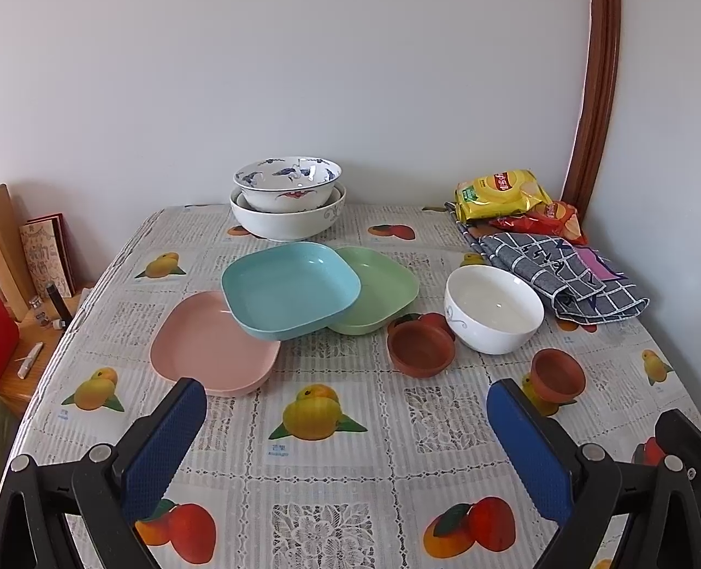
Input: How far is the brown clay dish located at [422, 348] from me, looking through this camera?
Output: That's 35.4 cm.
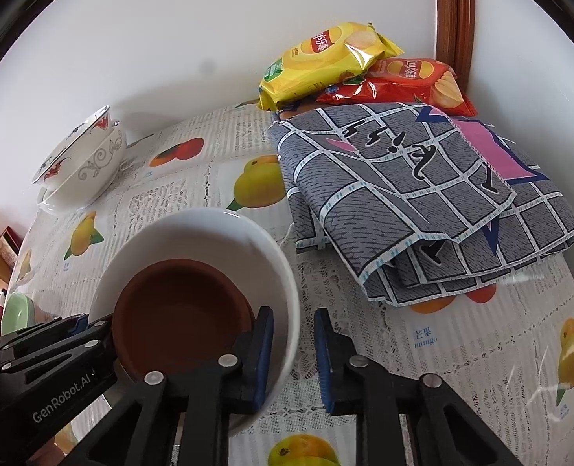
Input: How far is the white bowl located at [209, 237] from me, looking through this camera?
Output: That's 13.4 cm.
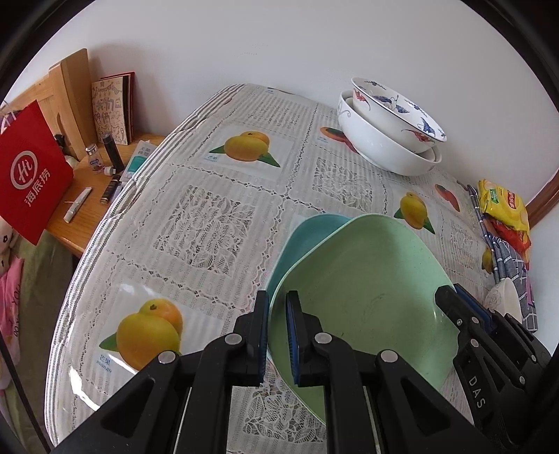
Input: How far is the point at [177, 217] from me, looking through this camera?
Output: That's 19.0 cm.
